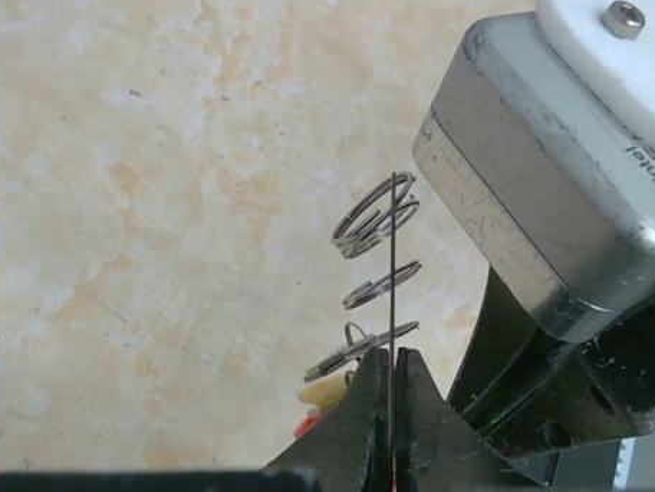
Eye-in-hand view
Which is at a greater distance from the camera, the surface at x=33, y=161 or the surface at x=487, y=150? The surface at x=33, y=161
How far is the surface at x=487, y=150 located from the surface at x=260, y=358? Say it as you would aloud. Twelve inches
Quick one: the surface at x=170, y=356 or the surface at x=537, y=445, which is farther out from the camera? The surface at x=170, y=356
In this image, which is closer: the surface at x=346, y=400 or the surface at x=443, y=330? The surface at x=346, y=400
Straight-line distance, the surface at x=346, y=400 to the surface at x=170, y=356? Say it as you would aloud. Ten inches
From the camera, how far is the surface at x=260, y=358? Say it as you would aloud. Fifteen inches
